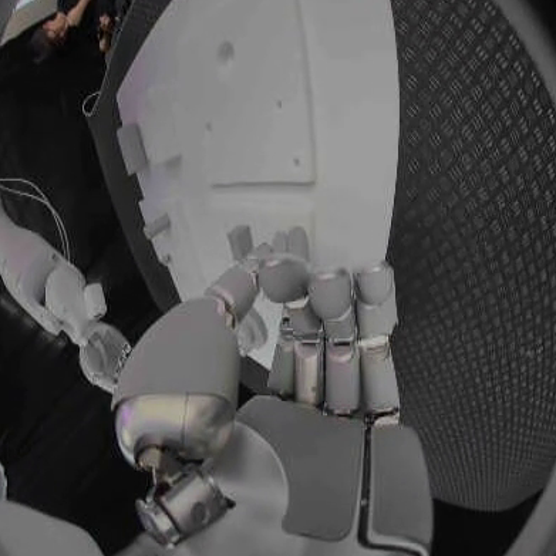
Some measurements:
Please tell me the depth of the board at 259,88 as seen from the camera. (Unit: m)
roughly 0.101 meters
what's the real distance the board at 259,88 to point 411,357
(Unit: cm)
roughly 19.6 centimeters
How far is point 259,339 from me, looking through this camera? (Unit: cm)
roughly 23.1 centimeters
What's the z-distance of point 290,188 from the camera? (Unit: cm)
roughly 13.1 centimeters
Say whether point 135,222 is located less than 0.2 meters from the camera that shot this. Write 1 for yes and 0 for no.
0
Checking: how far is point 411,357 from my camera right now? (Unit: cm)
roughly 13.6 centimeters
